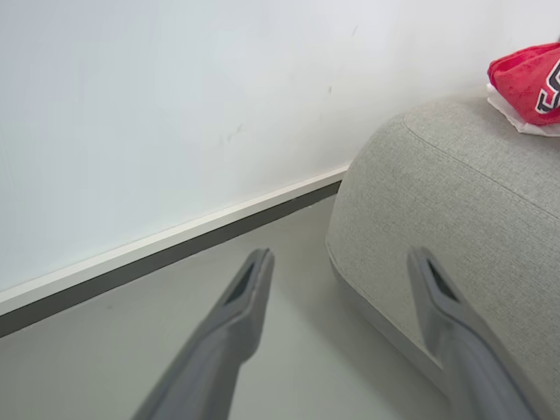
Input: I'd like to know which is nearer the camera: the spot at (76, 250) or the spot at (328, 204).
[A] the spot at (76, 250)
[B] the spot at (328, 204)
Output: [A]
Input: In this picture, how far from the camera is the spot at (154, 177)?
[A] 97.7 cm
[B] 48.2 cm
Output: [B]
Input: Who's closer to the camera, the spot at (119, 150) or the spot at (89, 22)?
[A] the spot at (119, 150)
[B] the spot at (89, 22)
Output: [B]
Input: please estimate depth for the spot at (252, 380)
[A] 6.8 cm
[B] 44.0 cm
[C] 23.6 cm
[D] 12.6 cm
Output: [B]
